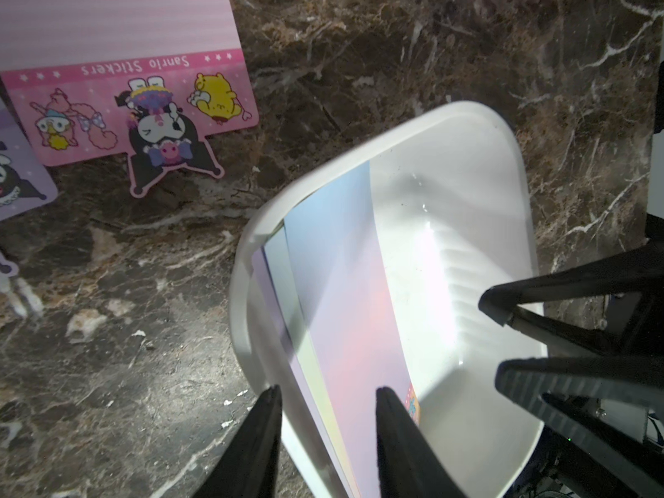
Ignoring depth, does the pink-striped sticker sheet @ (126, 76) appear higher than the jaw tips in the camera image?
Yes.
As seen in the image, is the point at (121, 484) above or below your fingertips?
The point at (121, 484) appears below the fingertips in the image.
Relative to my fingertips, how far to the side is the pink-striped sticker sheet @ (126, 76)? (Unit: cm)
Seen from the wrist camera, the pink-striped sticker sheet @ (126, 76) is offset from the fingertips by 8.6 cm to the left.
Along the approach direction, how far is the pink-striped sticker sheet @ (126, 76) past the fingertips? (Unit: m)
Moving straight along its axis, the tool tip reaches the level of the pink-striped sticker sheet @ (126, 76) after 0.078 m.
